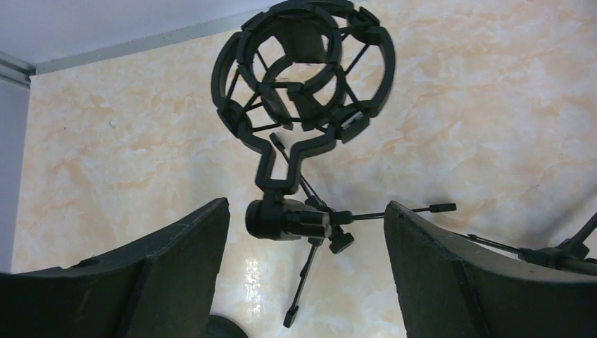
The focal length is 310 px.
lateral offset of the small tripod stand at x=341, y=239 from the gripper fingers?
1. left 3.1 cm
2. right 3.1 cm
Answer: 2.
